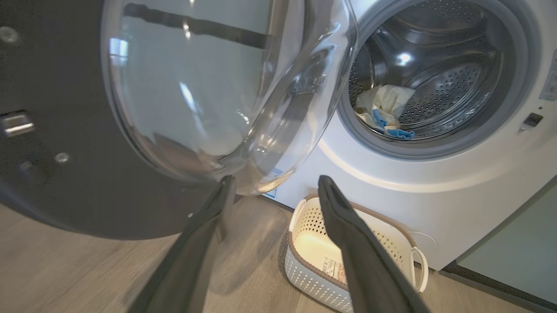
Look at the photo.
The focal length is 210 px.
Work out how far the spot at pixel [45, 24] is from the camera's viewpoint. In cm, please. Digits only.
10.0
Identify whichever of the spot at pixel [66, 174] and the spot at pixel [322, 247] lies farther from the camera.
spot at pixel [322, 247]
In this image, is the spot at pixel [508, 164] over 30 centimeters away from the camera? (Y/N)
Y
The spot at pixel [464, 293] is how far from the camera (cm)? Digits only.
56.7
